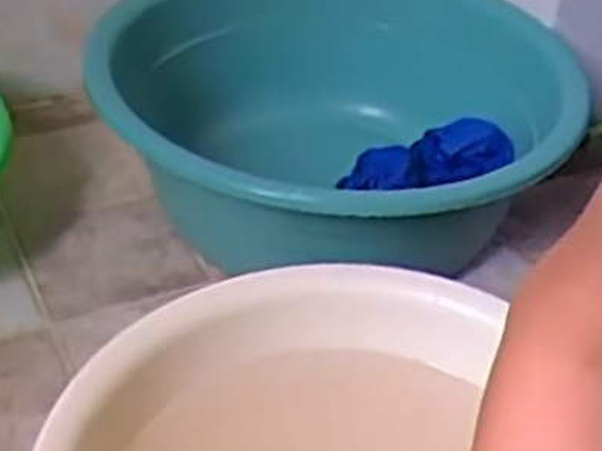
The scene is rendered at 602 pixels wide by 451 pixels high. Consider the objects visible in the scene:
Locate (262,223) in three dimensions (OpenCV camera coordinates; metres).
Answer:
(-0.031, -0.001, 0.788)

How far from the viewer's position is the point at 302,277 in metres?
0.72

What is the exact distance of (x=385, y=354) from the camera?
28.37 inches

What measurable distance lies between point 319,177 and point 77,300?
33.8 centimetres

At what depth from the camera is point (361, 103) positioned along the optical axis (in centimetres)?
111.0

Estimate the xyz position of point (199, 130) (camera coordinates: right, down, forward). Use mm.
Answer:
(-109, -103, 1040)

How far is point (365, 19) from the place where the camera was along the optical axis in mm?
1060

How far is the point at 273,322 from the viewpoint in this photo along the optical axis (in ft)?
2.31

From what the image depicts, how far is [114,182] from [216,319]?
0.40 meters

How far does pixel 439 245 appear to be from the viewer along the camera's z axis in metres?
0.89

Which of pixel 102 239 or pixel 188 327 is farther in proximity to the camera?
pixel 102 239

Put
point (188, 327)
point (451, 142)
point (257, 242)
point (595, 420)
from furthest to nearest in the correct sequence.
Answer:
point (451, 142)
point (257, 242)
point (188, 327)
point (595, 420)

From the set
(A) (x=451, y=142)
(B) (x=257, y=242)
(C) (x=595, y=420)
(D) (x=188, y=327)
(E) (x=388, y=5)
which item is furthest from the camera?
(E) (x=388, y=5)

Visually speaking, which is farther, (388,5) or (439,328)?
(388,5)

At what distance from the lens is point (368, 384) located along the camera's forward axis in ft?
2.34

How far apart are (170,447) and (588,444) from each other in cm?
34.1

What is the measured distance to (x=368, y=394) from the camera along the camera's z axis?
70.7cm

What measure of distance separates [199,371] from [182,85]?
0.42 meters

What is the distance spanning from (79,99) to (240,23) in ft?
0.79

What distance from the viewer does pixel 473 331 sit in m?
0.72

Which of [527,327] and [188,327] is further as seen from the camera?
[188,327]

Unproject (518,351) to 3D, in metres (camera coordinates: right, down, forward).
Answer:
(0.090, 0.052, 0.389)

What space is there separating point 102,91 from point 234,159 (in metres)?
0.26
